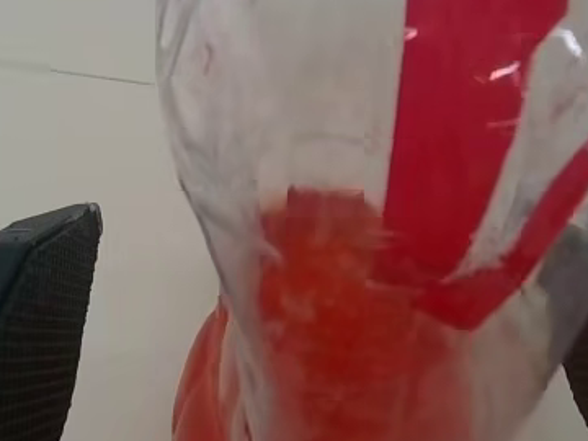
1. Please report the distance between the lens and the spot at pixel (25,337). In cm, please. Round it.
7
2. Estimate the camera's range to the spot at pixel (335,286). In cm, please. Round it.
6
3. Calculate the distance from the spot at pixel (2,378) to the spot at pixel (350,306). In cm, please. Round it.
4
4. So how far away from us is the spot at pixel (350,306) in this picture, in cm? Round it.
6
